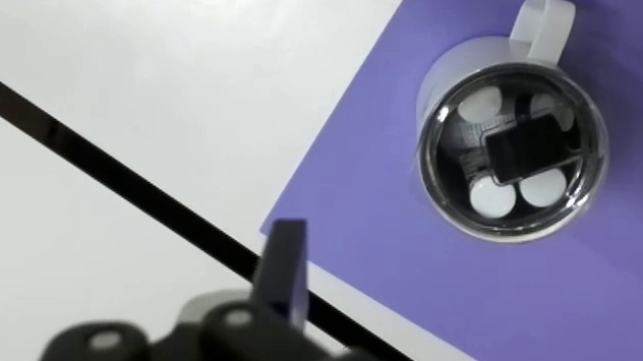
What's the z-distance of point [388, 168] from the camera? Use cm. 44.3
Depth reading at point [412, 124]? Use cm. 43.3
If I'm looking through this camera, how far away is point [33, 27]? Use cm. 44.1
dist point [412, 124] to point [298, 206]? Use cm. 8.7
What's the distance to point [407, 267] from the camera position? Use cm. 46.2
Find the distance between point [233, 286] and the camera. Use cm. 48.1
Does the gap between the lens and point [298, 206] exceed 20 centimetres? Write 1 for yes and 0 for no. 1
